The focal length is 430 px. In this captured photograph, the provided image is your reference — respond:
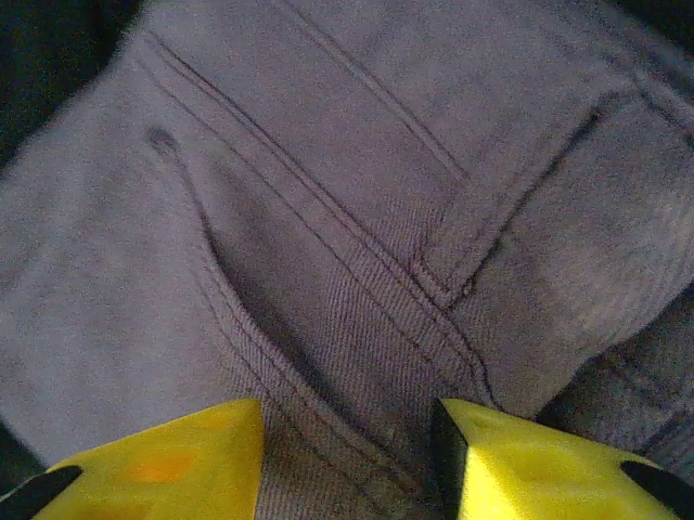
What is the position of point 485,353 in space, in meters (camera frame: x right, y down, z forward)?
(0.029, 0.019, 0.087)

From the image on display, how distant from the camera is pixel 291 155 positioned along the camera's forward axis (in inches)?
4.32

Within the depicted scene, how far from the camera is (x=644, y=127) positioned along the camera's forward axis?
3.41 inches

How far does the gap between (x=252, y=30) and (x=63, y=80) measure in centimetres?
10.4

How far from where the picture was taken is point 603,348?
0.082 m

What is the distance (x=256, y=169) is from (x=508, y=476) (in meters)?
0.089

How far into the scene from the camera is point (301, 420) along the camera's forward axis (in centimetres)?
9.6

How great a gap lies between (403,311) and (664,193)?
0.056 meters

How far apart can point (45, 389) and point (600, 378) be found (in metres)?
0.160

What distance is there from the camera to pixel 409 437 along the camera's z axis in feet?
0.295

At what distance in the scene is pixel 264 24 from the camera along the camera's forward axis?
0.112m

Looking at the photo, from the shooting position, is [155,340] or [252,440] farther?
[155,340]

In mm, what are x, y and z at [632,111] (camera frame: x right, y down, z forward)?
(60, -31, 88)

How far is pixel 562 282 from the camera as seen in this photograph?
8.4 cm

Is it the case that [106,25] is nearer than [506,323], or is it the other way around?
[506,323]

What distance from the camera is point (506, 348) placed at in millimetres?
86

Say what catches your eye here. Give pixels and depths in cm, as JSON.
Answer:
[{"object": "ribbed cloth", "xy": [326, 195], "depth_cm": 10.5}]

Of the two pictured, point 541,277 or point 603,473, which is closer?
point 603,473
